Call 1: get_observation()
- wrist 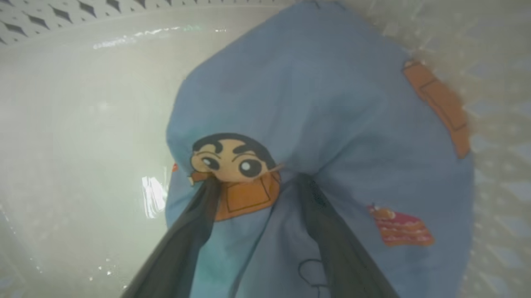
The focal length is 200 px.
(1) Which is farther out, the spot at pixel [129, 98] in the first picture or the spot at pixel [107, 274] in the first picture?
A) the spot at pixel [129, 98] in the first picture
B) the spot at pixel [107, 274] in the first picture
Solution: B
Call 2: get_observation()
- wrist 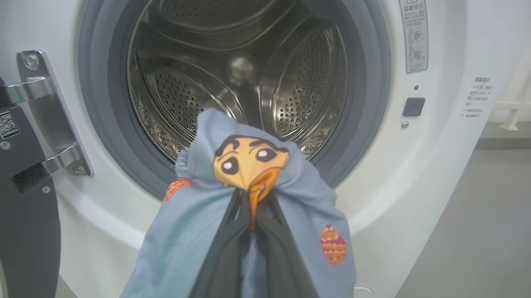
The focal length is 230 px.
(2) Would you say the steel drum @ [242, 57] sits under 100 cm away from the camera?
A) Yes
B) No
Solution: A
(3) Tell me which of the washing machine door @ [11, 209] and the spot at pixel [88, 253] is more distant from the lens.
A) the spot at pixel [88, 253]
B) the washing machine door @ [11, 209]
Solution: A
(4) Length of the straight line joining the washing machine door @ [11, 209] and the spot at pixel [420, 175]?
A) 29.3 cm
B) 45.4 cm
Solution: B
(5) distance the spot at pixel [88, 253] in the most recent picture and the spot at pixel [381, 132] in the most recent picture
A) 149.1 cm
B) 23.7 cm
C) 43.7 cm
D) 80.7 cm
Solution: C
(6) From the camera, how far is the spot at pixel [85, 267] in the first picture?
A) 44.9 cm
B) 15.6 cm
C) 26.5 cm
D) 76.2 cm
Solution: B
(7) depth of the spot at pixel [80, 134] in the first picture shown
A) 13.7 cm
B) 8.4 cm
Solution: A
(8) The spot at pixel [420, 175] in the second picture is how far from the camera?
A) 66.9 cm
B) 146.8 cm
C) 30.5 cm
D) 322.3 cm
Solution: C
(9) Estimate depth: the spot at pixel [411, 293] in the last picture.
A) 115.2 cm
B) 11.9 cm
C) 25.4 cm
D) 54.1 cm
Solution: D
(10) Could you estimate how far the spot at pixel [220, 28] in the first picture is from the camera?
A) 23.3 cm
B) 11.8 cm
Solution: B
